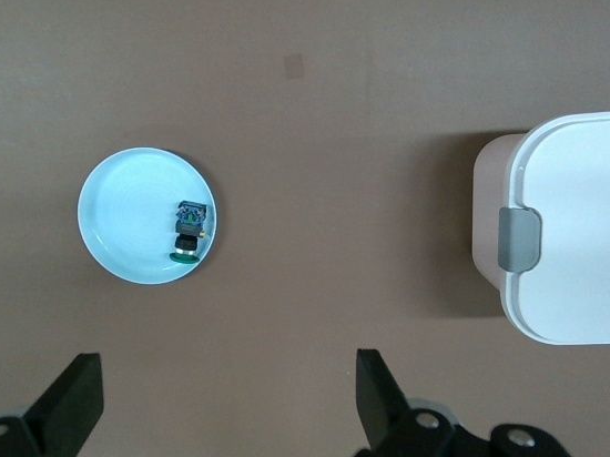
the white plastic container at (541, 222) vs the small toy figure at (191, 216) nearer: The white plastic container.
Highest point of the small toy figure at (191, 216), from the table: 3 centimetres.
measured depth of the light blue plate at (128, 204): 58 centimetres.
